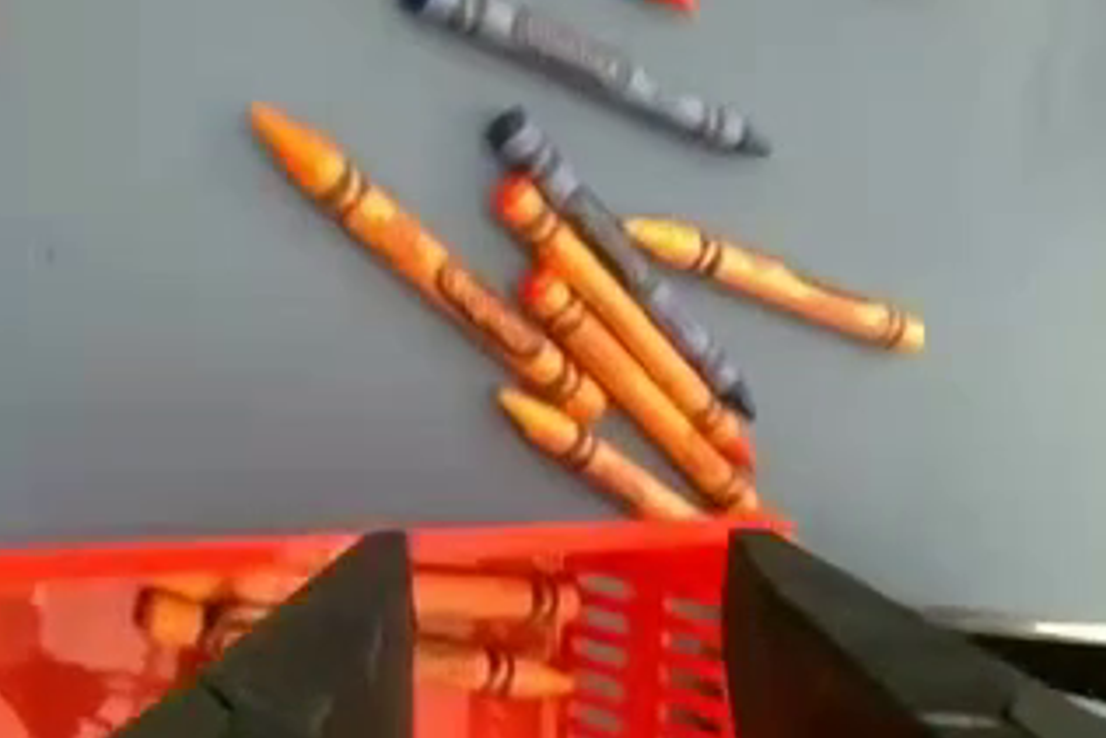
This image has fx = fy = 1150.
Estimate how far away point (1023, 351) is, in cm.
30.5
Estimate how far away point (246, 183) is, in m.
0.201
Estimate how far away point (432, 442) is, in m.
0.226
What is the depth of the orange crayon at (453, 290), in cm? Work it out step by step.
Real size ~ 9.1 cm
Edge pixels: (252, 108), (594, 418)
Size in pixels = sqrt((594 - 252)**2 + (418 - 108)**2) = 462 px
Depth = focal length * real size / size in pixels = 1150 * 9.1 / 462 = 22.7 cm
